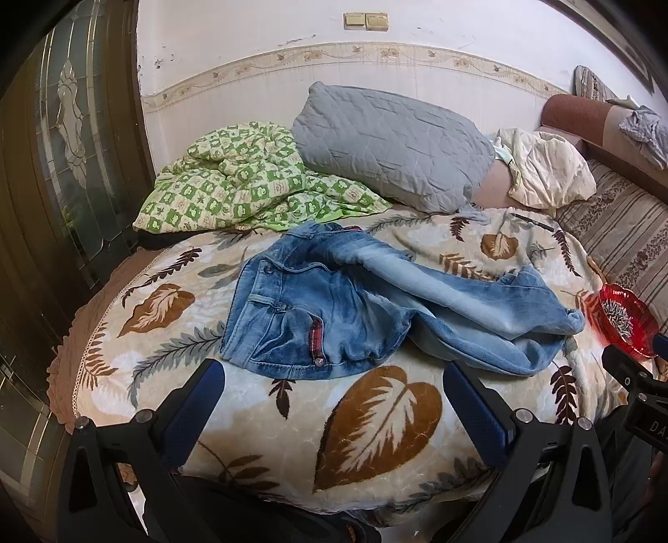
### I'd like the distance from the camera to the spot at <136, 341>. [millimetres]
309 mm.

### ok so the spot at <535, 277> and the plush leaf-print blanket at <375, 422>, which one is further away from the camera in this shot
The spot at <535, 277>.

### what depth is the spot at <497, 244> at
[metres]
0.493 m.

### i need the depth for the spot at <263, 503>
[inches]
7.2 in.

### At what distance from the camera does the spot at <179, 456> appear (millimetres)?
61 mm.

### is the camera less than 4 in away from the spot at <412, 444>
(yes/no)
No.

